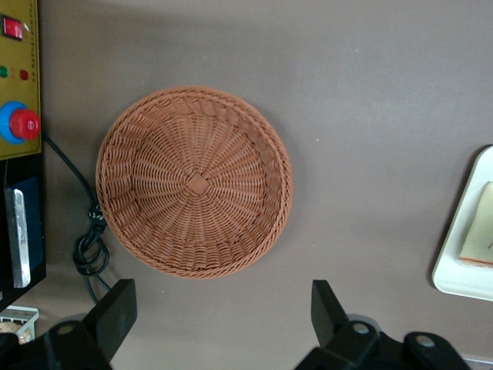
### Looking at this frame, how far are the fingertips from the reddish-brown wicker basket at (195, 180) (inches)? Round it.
13 inches

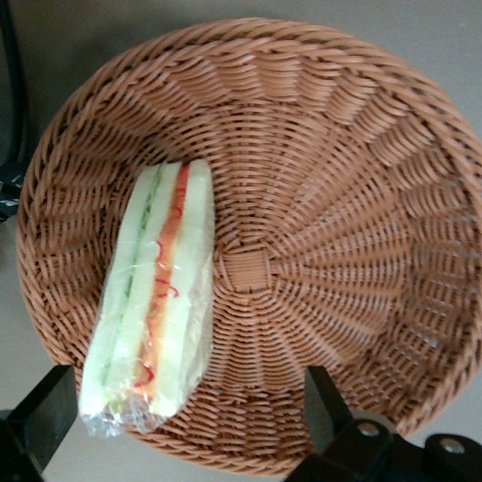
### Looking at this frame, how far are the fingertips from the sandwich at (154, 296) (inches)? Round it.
2 inches

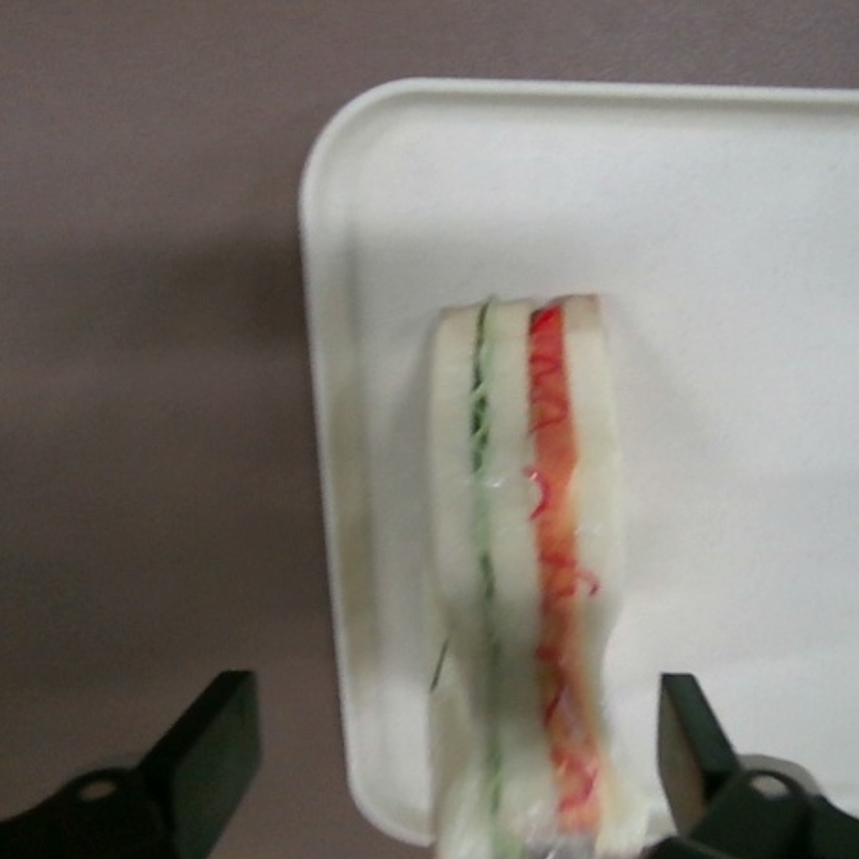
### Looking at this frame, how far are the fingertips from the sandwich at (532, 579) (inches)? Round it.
1 inch

